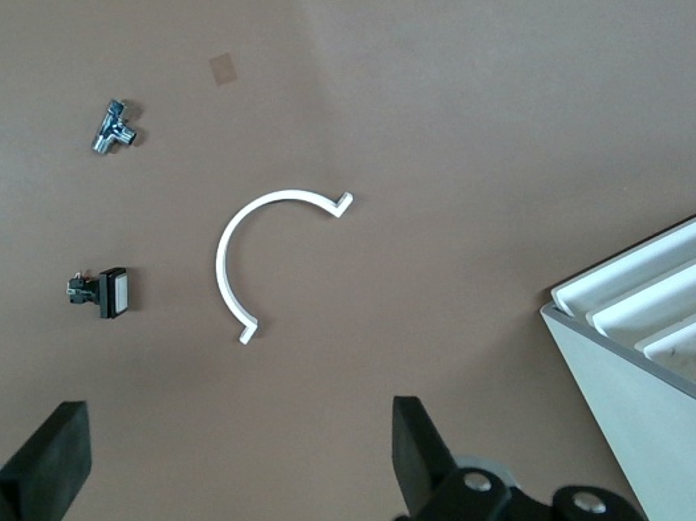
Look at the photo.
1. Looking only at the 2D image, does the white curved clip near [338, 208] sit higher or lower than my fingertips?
higher
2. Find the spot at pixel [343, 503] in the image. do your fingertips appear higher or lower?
higher
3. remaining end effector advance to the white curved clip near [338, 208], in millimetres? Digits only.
390
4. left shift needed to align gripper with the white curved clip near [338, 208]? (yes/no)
no
